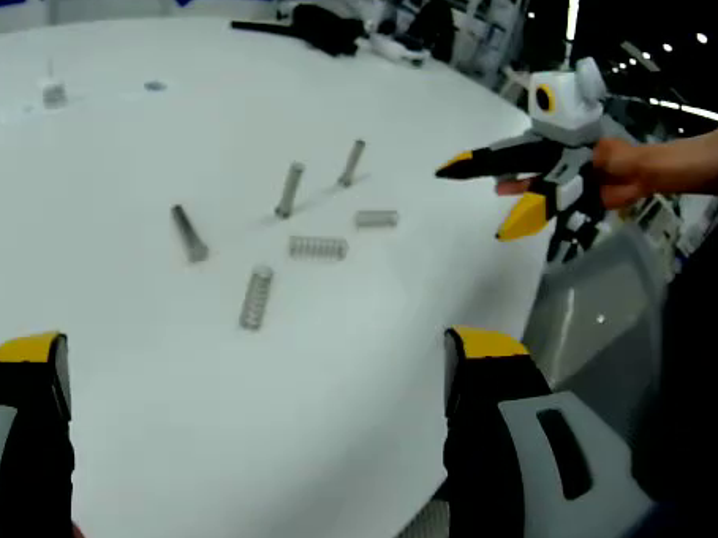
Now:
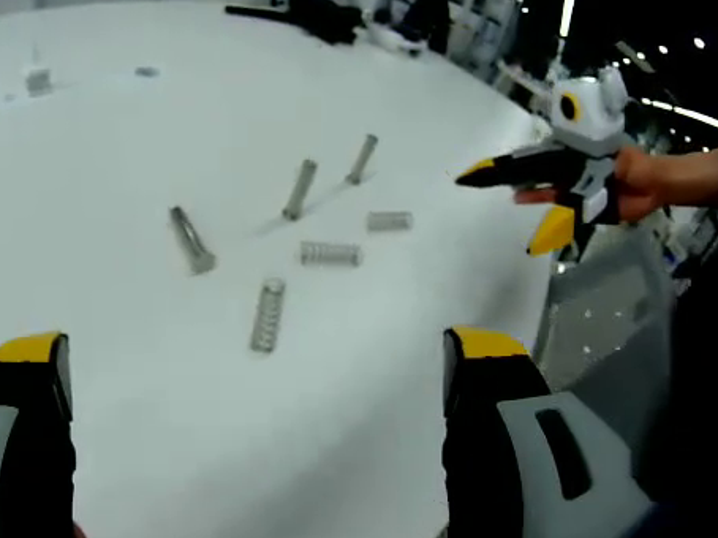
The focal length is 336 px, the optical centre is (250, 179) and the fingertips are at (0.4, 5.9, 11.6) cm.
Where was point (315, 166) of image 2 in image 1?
[303, 168]
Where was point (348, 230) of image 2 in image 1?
[337, 226]
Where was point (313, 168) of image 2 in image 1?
[301, 170]
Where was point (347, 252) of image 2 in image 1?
[333, 245]
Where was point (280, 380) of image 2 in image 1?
[270, 363]
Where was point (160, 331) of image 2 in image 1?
[159, 312]
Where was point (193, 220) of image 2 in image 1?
[191, 216]
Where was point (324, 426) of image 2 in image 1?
[318, 419]
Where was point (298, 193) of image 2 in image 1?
[288, 193]
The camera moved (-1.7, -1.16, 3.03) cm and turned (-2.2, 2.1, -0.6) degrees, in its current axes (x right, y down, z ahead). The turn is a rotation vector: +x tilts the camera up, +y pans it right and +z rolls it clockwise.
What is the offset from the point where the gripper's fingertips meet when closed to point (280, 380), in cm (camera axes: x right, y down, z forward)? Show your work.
Match in image 1: (270, 363)
Lens distortion: too large to triangulate
Estimated depth: about 17.9 cm
Right of the camera: about 1.8 cm
Down from the camera: about 12.3 cm
From the fingertips = (right, down, depth) - fingertips = (1.8, 12.3, 17.9) - (0.4, 5.9, 11.6) = (1.4, 6.4, 6.3) cm
Between the fingers? no
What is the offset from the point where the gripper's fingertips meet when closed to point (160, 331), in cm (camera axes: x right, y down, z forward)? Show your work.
Match in image 1: (159, 312)
Lens distortion: too large to triangulate
Estimated depth: about 18.8 cm
Right of the camera: about -5.6 cm
Down from the camera: about 9.4 cm
From the fingertips = (right, down, depth) - fingertips = (-5.6, 9.4, 18.8) - (0.4, 5.9, 11.6) = (-6.0, 3.5, 7.2) cm
Between the fingers? no
